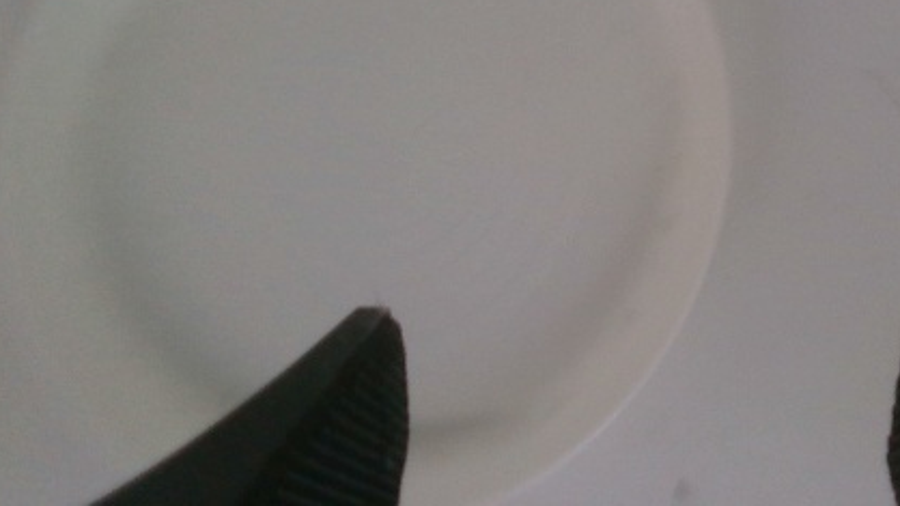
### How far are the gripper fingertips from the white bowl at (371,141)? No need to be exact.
About 16 centimeters

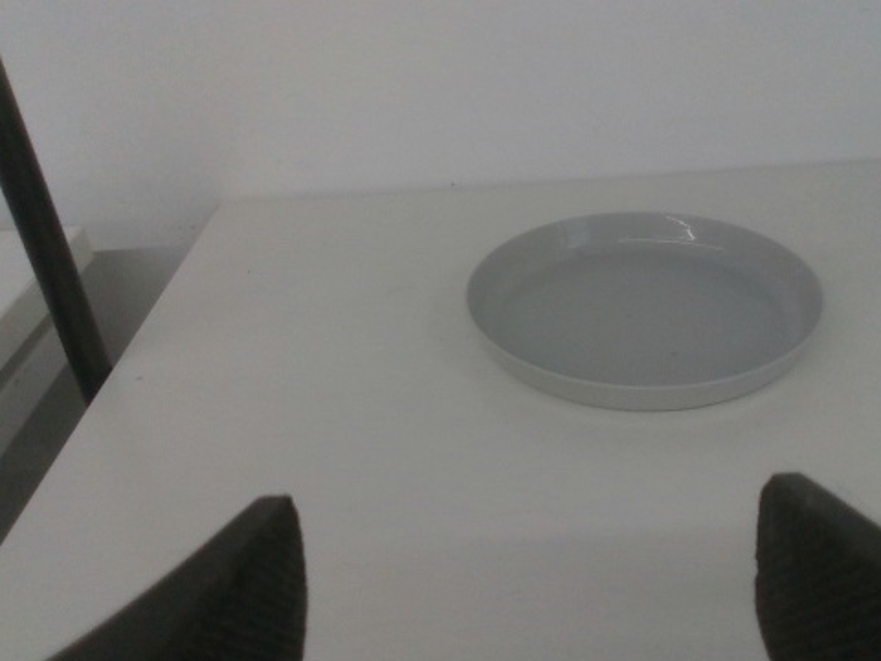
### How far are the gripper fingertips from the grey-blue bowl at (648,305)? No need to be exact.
About 36 centimeters

